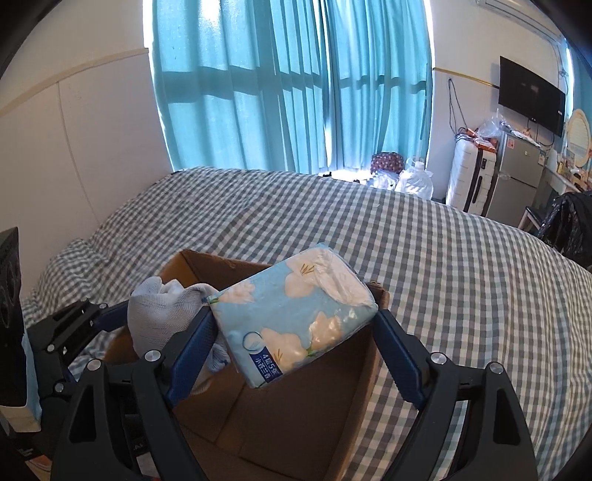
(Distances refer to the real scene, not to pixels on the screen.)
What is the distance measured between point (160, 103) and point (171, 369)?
2.837ft

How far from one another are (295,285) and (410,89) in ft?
6.913

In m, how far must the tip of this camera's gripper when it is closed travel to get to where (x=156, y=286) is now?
0.102

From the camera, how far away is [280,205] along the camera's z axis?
1.426 feet

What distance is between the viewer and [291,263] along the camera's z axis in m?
0.118

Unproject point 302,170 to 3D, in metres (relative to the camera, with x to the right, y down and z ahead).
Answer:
(0.053, -0.588, 1.648)

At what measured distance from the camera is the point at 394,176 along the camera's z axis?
1636 mm

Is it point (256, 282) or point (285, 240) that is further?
point (285, 240)

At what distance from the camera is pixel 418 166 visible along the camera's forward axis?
4.133ft

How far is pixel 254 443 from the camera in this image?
0.166 m

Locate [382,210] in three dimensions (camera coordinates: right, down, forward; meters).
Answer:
(0.152, -0.067, 0.377)

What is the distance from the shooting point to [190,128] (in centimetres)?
78.2

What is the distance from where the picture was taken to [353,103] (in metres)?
1.691

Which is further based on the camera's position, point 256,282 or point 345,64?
point 345,64

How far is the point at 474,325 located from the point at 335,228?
0.847 ft

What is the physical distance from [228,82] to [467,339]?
1194mm

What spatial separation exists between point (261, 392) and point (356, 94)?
7.059 feet

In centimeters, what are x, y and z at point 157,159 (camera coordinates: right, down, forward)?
(-47.1, -30.4, 63.2)

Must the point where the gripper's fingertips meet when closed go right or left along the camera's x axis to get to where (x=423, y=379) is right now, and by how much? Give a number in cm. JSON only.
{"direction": "right", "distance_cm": 4.3}

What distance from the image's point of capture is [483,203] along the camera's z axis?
1.203m

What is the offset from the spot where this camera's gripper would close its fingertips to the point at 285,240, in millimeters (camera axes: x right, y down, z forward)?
(-17, -50, 236)

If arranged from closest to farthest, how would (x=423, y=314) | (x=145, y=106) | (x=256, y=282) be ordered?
1. (x=256, y=282)
2. (x=423, y=314)
3. (x=145, y=106)

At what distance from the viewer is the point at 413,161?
1761 mm

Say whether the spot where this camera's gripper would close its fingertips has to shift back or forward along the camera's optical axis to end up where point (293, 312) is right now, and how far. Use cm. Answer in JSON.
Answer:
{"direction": "back", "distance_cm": 2.8}

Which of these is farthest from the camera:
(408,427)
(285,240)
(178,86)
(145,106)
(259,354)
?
(178,86)

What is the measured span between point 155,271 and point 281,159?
1.152 m

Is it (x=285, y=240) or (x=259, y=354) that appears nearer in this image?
(x=259, y=354)
